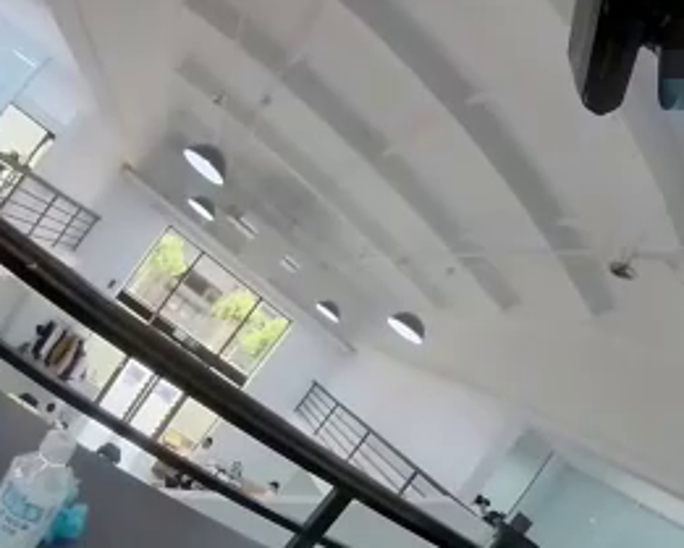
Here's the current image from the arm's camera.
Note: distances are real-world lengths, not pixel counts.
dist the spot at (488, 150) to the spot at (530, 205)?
0.67 metres
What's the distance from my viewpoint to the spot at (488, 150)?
3.35 metres
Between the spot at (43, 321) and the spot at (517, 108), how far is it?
7.60 metres
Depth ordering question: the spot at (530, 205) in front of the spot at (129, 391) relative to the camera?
Yes
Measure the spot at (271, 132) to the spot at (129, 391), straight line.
5.60 metres
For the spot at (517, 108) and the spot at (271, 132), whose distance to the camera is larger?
The spot at (271, 132)
